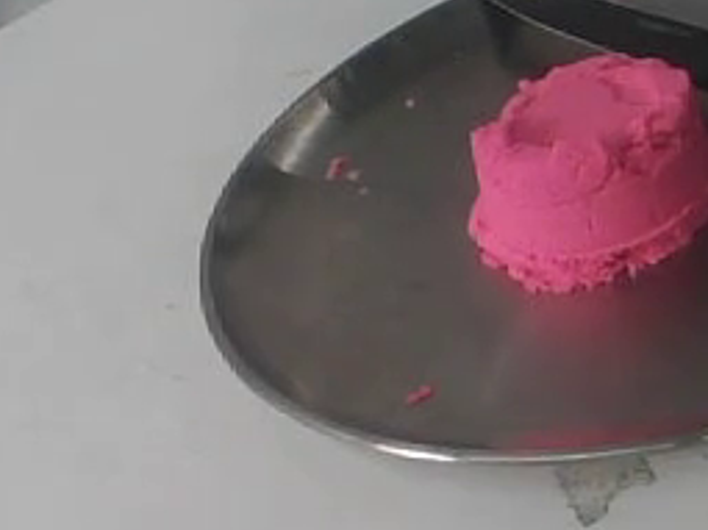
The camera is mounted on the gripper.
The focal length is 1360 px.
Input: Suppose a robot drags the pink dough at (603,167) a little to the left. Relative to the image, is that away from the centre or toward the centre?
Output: toward the centre
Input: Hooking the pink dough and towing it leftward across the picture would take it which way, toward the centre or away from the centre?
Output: toward the centre
